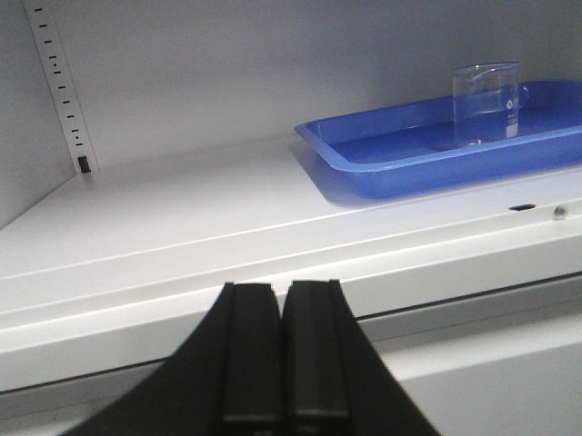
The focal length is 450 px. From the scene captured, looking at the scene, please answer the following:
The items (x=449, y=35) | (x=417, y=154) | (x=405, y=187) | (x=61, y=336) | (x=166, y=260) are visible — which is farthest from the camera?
(x=449, y=35)

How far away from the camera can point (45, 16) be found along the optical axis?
571 mm

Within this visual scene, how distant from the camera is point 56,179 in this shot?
56.6cm

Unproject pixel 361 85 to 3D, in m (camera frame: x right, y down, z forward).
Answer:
(0.115, -0.162, 0.652)

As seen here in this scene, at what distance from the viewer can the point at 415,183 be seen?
320mm

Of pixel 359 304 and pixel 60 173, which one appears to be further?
pixel 60 173

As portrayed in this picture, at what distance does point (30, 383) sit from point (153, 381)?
0.208 metres

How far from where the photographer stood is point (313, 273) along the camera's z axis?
25.5 centimetres

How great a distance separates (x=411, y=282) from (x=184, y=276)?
128mm

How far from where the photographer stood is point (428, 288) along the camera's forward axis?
249mm

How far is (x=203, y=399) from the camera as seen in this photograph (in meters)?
0.070

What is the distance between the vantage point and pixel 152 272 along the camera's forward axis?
27.5cm

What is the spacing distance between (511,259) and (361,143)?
0.933 ft

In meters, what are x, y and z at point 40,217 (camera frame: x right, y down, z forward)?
(-0.234, 0.019, 0.440)

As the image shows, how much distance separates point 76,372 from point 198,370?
19.6cm

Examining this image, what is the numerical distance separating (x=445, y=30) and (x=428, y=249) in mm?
492

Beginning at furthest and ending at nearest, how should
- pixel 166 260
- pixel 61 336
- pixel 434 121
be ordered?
pixel 434 121, pixel 166 260, pixel 61 336

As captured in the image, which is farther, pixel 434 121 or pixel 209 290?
pixel 434 121

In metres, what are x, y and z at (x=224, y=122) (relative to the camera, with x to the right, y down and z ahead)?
(-0.082, -0.108, 0.640)

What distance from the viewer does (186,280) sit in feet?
0.847

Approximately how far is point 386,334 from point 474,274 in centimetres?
5.8

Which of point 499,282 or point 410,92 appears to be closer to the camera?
point 499,282

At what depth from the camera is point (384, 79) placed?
65.4 centimetres
